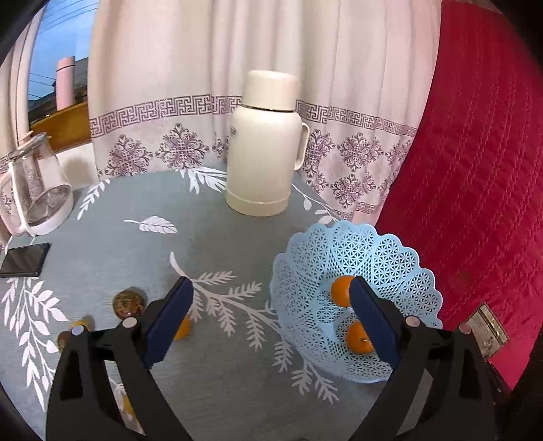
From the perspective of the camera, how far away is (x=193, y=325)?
19.9cm

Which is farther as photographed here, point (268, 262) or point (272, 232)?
point (272, 232)

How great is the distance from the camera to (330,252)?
28.0 cm

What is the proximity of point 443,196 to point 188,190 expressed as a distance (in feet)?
3.257

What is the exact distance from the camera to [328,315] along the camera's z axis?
8.91 inches

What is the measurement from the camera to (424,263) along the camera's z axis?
0.776m

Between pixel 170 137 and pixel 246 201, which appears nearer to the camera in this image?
pixel 246 201

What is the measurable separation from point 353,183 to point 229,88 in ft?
1.804

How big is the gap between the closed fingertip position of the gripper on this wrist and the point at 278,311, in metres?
0.071

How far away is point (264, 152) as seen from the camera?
309 mm

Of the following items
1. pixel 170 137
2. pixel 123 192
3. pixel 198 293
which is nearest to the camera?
pixel 198 293

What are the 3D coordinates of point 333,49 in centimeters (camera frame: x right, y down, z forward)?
(17.3, -46.4, 39.9)

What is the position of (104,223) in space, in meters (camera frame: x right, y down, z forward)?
(-0.301, 0.002, 0.294)

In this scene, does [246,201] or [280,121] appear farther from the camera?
[246,201]

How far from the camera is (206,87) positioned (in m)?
0.406

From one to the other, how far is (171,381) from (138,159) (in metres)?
0.523

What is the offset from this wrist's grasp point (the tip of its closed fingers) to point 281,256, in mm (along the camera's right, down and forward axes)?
(13, 3, 100)

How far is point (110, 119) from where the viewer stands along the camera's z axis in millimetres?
348

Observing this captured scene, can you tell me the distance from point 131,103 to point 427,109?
121.5cm

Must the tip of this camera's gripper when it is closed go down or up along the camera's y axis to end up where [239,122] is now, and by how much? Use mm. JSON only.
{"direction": "up", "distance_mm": 186}

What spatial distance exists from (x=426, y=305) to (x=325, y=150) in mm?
639

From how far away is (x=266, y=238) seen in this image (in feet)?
1.070

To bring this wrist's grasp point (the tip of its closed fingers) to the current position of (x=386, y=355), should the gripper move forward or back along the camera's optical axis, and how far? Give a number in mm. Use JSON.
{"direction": "back", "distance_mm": 68}

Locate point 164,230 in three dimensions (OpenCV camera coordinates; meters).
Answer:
(-0.167, 0.014, 0.304)

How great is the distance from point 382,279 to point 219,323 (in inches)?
8.85

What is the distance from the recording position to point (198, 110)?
433mm

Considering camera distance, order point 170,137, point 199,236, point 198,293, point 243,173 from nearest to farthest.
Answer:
point 198,293 < point 199,236 < point 243,173 < point 170,137
